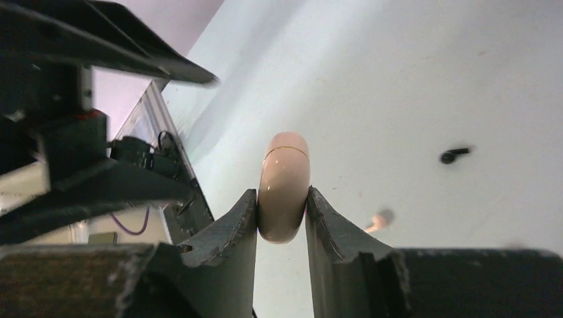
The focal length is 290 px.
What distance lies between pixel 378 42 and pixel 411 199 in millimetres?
223

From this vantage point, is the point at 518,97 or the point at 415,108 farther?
the point at 415,108

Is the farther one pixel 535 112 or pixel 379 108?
pixel 379 108

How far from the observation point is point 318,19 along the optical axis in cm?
47.4

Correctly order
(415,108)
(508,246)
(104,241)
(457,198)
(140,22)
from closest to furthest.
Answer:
(140,22)
(508,246)
(457,198)
(415,108)
(104,241)

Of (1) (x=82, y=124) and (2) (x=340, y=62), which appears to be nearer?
(1) (x=82, y=124)

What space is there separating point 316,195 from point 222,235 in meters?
0.055

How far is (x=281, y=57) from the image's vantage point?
50.7cm

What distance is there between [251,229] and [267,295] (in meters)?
0.374

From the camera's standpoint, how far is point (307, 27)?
0.484m

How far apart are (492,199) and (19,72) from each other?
38.5cm

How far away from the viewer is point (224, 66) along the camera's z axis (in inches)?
23.69

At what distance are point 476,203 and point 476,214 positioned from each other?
0.012 metres

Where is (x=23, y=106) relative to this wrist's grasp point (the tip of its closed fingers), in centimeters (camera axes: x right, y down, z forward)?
(-14.0, -4.6, 0.3)

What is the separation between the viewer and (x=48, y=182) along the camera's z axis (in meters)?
0.185

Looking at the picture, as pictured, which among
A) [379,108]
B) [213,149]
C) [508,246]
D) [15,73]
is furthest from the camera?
[213,149]

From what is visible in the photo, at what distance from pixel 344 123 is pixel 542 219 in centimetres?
23.7

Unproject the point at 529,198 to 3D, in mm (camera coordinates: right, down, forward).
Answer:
(236, 37, 271)

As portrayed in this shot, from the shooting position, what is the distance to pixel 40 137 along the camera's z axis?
0.170m

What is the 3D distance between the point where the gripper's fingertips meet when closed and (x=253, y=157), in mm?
353

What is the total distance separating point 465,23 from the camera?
0.336 metres

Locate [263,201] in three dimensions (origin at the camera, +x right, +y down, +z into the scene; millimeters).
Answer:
(-9, 18, 123)

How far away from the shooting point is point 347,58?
42.4 cm

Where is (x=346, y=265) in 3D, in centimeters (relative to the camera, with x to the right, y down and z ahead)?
(1.1, 1.8, 4.9)

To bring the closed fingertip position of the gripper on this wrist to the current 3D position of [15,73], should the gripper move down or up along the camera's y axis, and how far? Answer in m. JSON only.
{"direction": "up", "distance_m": 0.061}

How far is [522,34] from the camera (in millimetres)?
300

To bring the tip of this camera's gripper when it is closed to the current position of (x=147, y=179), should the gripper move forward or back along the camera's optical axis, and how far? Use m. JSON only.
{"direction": "forward", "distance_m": 0.065}
